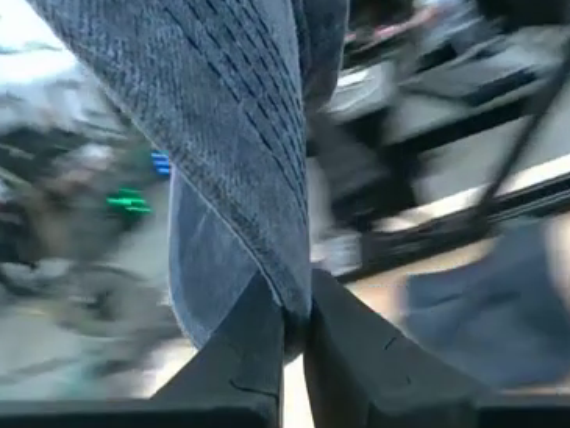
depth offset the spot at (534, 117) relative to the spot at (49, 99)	-344.9 cm
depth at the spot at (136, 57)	7.6 cm
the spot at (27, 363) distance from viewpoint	306.6 cm
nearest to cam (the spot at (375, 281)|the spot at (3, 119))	The spot at (375, 281)
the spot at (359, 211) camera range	72.3 cm
